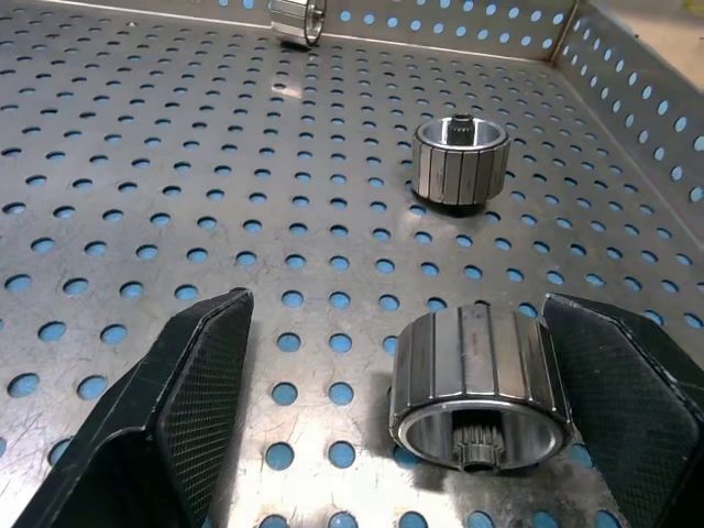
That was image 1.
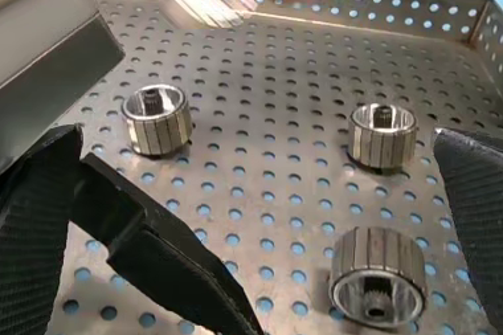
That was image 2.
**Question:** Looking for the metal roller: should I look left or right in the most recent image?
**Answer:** Left

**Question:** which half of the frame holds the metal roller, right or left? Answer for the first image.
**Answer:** Right

